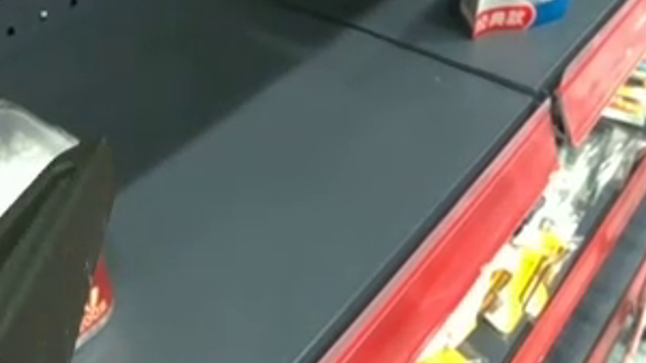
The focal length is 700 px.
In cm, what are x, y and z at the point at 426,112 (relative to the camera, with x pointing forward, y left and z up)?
(40.4, -5.9, 3.9)

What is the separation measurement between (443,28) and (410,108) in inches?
3.65

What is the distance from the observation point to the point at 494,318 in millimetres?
799

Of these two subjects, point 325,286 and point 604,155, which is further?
point 604,155

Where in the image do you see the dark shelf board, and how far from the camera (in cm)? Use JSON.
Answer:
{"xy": [295, 121], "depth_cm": 40.3}

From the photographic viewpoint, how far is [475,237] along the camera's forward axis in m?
0.357

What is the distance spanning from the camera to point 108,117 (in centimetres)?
41.5

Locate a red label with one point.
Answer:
(97, 301)

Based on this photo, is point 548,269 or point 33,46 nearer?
point 33,46

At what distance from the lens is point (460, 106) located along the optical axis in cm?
40.9

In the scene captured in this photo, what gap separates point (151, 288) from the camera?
0.314 meters

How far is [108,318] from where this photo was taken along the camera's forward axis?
30.2 cm

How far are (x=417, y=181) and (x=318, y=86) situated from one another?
0.102 meters

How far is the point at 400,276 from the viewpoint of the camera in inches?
12.52

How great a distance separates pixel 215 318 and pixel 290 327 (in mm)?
33

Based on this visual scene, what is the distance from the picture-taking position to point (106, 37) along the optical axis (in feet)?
1.598

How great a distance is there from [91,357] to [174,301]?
0.041 meters

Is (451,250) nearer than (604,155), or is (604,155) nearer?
(451,250)

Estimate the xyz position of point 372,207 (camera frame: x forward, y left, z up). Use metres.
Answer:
(0.346, -0.024, -0.013)
